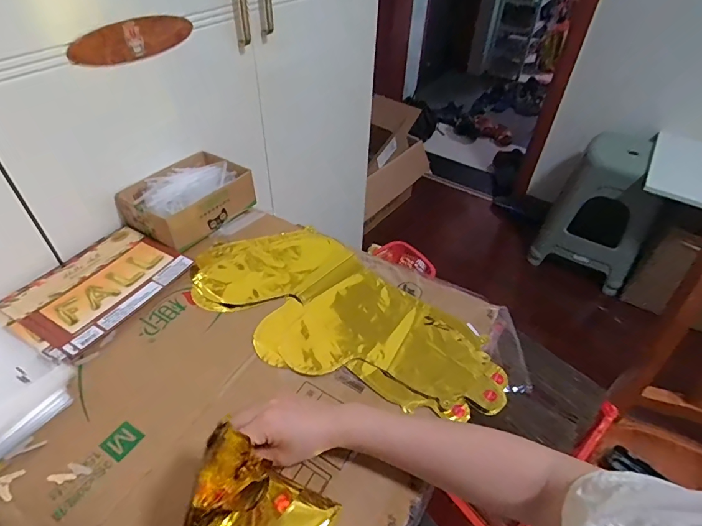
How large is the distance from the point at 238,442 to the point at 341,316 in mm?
238

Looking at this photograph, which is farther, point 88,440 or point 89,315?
point 89,315

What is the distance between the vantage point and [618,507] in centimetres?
29.0

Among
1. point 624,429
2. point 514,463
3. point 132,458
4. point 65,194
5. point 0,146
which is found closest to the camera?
point 514,463

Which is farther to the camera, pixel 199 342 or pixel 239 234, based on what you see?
pixel 239 234

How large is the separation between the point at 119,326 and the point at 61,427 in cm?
13.6

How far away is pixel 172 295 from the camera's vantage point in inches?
23.17

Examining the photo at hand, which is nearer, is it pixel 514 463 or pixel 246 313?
pixel 514 463

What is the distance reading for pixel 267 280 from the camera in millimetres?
610

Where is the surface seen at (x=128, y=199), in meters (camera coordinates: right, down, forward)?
(-0.355, -0.101, 0.654)

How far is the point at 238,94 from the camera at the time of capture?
790 millimetres

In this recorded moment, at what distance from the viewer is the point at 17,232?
573 mm

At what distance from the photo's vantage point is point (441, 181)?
88.58 inches

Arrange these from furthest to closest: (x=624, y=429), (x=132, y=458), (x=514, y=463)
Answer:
(x=624, y=429), (x=132, y=458), (x=514, y=463)

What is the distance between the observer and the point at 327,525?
1.277ft

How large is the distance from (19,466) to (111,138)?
472mm

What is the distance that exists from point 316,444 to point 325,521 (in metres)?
0.069

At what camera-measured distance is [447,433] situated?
1.298ft

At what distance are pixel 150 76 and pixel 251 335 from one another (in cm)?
46.1

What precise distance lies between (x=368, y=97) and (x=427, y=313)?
895 mm

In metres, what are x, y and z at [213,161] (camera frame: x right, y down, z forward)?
(-0.255, -0.188, 0.759)

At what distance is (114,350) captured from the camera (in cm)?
51.9

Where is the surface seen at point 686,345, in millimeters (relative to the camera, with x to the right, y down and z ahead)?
(953, 234, 1165)
